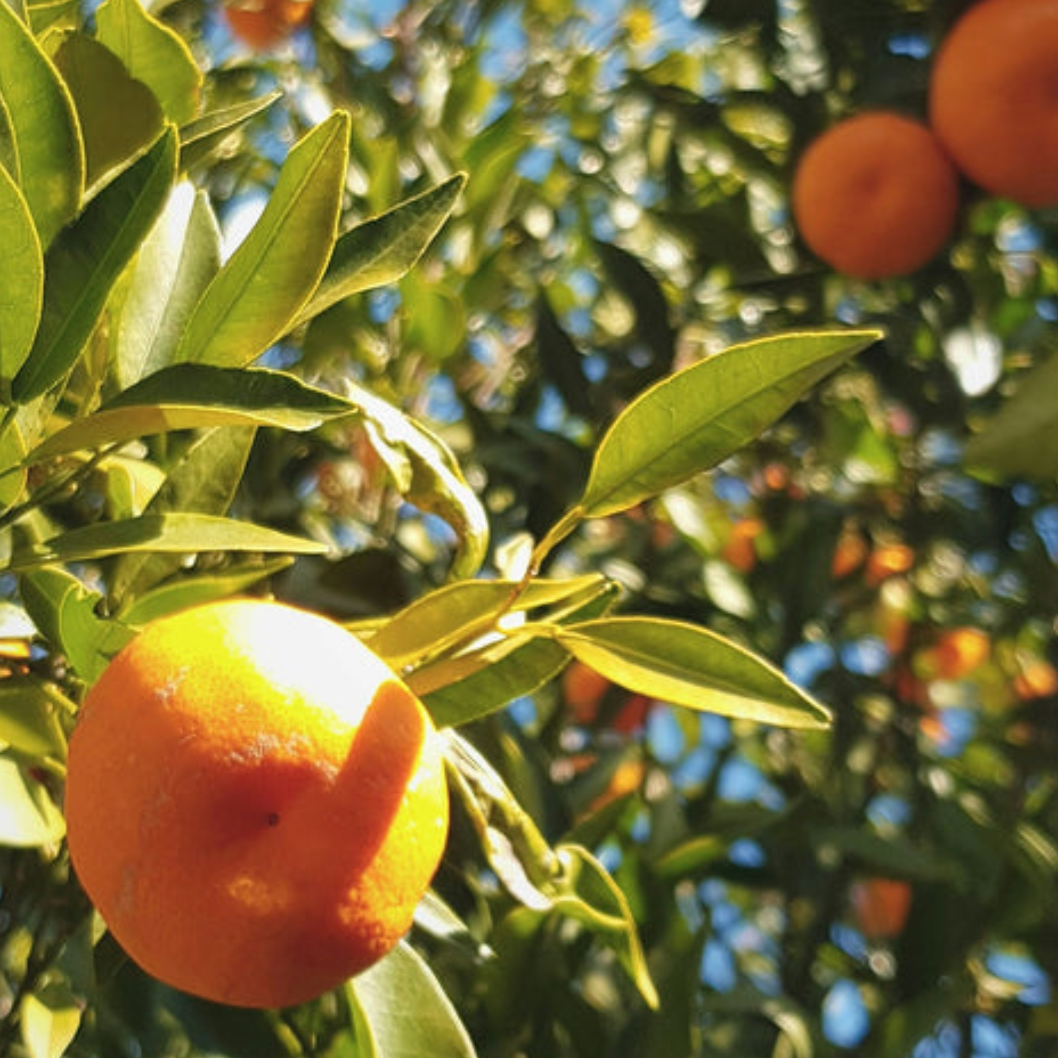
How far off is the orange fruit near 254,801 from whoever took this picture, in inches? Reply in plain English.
The depth is 18.0 inches.
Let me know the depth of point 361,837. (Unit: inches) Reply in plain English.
About 18.3 inches from the camera.
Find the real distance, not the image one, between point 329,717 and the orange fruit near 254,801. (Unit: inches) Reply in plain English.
Roughly 0.7 inches in a straight line.
